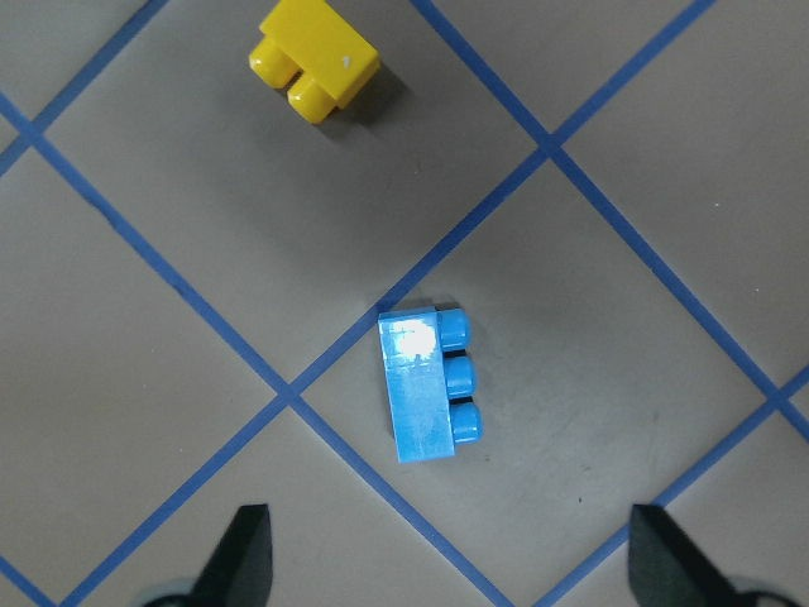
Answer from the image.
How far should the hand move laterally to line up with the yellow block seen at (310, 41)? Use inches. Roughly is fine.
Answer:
left by 3in
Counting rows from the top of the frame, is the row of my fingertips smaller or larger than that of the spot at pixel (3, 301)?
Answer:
larger
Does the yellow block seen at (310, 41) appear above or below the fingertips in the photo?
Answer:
above
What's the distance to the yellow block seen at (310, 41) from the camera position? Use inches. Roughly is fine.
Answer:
approx. 14in
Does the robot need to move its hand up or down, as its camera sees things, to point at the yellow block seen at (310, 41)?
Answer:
up
